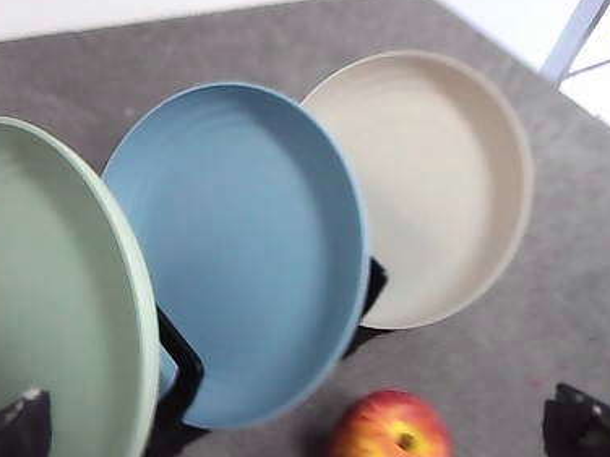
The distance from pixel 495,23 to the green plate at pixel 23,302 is 1.17 metres.
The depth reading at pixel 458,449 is 0.51 metres.
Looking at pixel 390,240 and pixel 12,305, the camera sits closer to pixel 12,305.
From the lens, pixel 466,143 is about 0.53 metres away.
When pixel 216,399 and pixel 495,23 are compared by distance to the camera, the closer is pixel 216,399.
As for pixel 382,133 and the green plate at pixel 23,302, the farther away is pixel 382,133.
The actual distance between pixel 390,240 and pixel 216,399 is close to 0.19 metres.
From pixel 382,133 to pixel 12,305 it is 0.30 metres.
